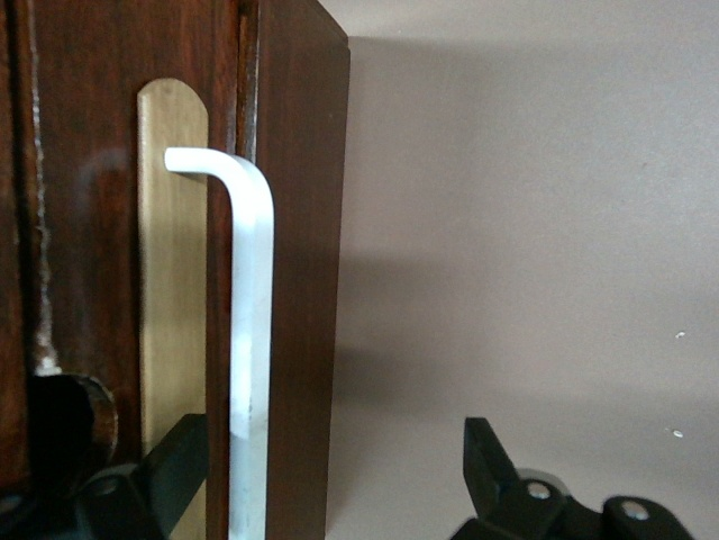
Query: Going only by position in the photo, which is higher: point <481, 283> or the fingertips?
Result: In the photo, point <481, 283> appears higher than the fingertips.
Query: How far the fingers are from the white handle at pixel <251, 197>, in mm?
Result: 95 mm in a straight line.
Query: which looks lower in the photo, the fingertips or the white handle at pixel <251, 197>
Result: The fingertips are lower in the photo.
